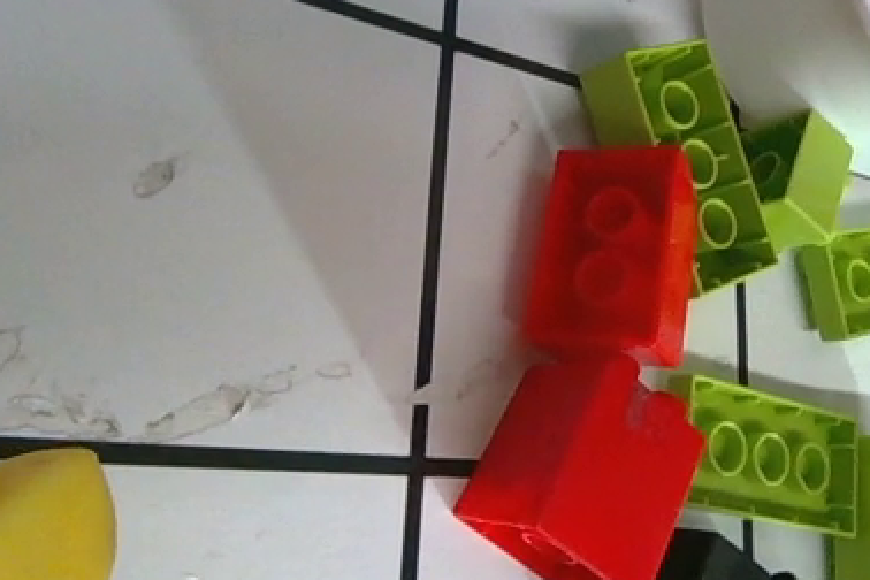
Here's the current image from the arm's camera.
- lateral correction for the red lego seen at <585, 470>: right
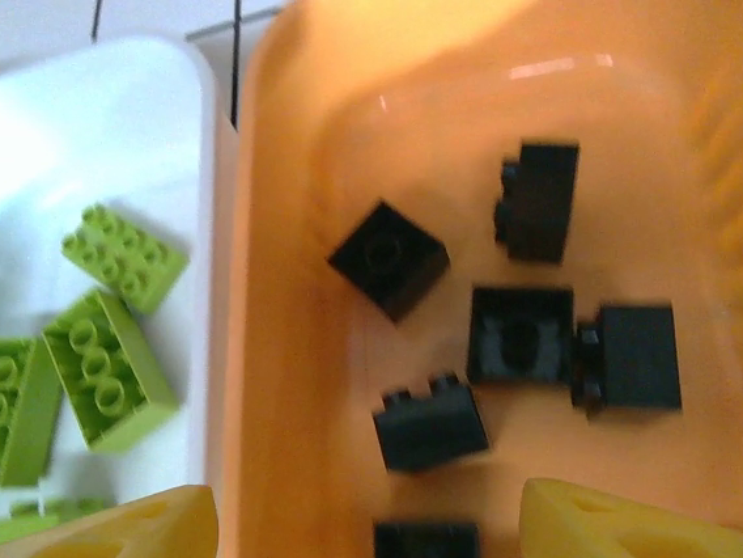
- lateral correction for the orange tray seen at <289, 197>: left
